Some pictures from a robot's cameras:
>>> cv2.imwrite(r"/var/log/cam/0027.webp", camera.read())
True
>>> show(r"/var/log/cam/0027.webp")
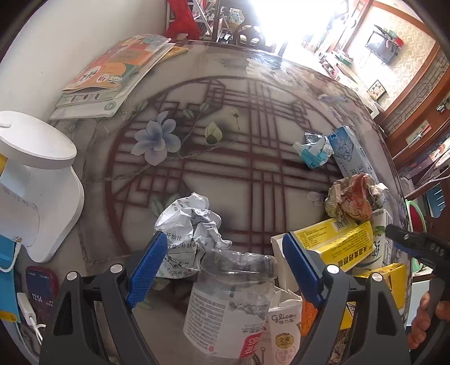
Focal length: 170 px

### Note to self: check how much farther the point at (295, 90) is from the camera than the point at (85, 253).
about 7.6 inches

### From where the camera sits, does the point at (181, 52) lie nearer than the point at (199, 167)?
nope

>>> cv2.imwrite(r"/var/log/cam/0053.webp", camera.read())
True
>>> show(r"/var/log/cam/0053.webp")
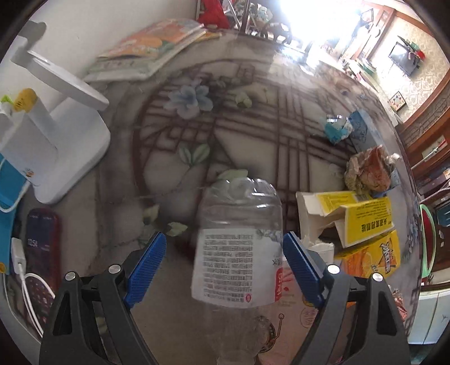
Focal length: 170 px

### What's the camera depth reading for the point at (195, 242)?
about 6.0 inches

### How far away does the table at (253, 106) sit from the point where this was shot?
about 9.1 inches

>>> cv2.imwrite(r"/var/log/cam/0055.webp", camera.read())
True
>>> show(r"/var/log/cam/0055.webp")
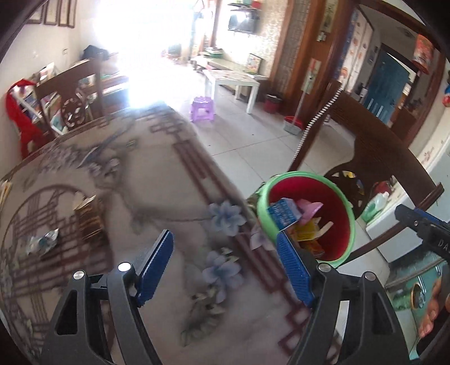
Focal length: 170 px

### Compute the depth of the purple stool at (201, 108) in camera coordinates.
about 67.9 inches

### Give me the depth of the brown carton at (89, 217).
about 8.3 inches

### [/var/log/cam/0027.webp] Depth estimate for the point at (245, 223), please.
about 7.5 inches

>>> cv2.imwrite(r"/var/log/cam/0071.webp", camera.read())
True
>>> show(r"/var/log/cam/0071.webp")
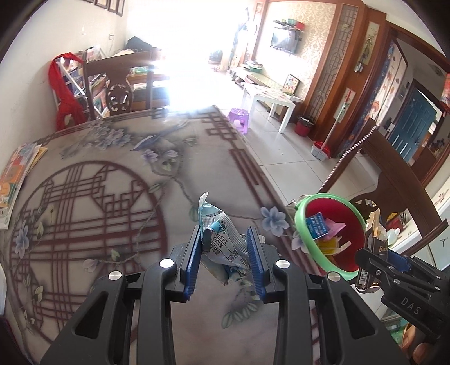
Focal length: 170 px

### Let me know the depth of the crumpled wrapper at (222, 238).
about 4.2 inches

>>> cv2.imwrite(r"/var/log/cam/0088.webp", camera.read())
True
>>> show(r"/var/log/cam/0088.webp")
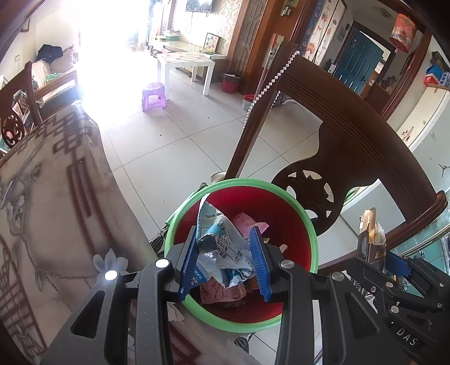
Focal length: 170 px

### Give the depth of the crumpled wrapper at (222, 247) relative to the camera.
about 4.3 inches

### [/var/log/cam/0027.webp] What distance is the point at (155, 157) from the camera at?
about 8.0 inches

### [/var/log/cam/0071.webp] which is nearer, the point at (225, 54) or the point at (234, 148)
the point at (234, 148)

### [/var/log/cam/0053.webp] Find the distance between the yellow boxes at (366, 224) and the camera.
about 5.2 inches

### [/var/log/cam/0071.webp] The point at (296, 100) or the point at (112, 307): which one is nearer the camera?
the point at (112, 307)

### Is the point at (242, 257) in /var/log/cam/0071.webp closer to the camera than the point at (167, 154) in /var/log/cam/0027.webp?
yep

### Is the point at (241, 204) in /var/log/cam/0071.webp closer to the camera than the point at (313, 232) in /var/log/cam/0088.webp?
nope

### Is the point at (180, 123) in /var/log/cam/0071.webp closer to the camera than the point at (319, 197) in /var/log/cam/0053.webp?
nope

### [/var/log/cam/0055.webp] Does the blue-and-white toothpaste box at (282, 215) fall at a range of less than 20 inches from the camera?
yep

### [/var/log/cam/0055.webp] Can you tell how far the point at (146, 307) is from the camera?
about 6.9 inches

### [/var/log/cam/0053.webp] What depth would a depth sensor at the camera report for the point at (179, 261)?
about 5.6 inches

